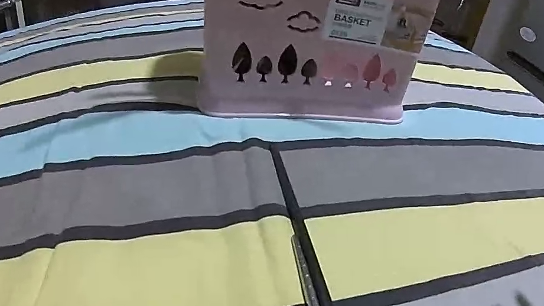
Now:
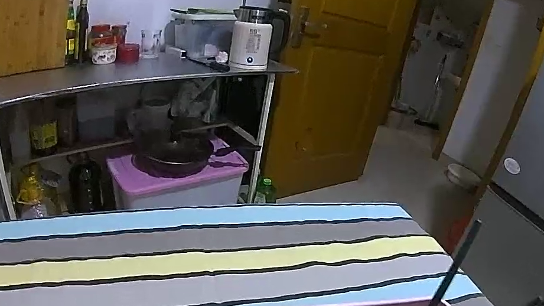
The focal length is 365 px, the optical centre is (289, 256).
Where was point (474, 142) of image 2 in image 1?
[500, 50]
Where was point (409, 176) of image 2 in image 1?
hidden
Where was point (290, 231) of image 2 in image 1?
hidden
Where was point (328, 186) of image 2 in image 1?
hidden
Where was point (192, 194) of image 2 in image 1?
hidden
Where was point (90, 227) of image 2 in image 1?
[107, 10]
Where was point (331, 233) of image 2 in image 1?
hidden
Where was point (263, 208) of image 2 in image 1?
out of view
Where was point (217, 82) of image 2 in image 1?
out of view
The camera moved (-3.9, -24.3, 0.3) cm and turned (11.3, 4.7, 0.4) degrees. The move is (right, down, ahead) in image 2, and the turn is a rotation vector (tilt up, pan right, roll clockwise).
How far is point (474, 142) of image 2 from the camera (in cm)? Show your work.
Same point in image 1: (500, 50)
Lens distortion: too large to triangulate
Depth ≈ 263.1 cm
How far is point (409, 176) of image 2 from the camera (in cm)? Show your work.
Same point in image 1: hidden, so can't triangulate
Depth ≈ 249.0 cm
